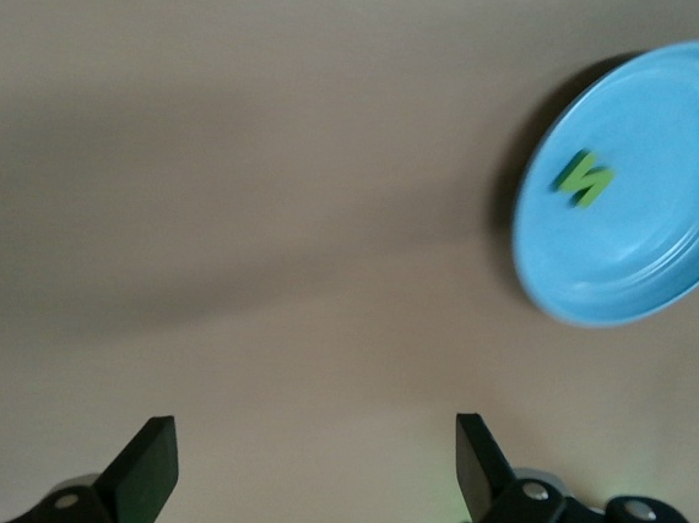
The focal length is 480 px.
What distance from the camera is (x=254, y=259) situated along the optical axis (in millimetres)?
298

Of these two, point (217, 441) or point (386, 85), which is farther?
point (217, 441)

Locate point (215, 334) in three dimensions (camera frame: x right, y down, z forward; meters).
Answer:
(-0.090, 0.049, 0.317)

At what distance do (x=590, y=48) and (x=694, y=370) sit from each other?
0.337 m

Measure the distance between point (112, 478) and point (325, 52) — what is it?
219 millimetres

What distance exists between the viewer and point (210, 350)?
1.055 feet

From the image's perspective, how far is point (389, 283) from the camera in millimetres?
328

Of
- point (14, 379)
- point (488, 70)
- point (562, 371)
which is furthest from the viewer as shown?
point (562, 371)

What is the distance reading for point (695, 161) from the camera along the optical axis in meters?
0.334

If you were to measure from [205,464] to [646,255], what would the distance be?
0.376 meters

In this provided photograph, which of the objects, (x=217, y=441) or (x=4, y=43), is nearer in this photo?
(x=4, y=43)

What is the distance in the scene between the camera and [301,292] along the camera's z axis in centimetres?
31.6

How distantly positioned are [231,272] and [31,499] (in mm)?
235

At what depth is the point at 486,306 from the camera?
356 mm

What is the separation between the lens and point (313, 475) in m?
0.400

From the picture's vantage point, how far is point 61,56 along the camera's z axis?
227 millimetres

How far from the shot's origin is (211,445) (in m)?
0.360

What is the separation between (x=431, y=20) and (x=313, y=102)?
0.258ft

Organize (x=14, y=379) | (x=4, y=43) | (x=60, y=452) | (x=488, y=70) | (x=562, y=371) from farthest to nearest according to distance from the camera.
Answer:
(x=562, y=371), (x=60, y=452), (x=14, y=379), (x=488, y=70), (x=4, y=43)

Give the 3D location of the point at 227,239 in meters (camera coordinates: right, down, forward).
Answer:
(-0.074, -0.014, 0.288)

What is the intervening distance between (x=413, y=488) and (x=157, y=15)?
41.7 cm

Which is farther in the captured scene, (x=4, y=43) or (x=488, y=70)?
(x=488, y=70)

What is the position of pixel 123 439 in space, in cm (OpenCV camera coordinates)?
(-16.2, 12.8, 34.0)
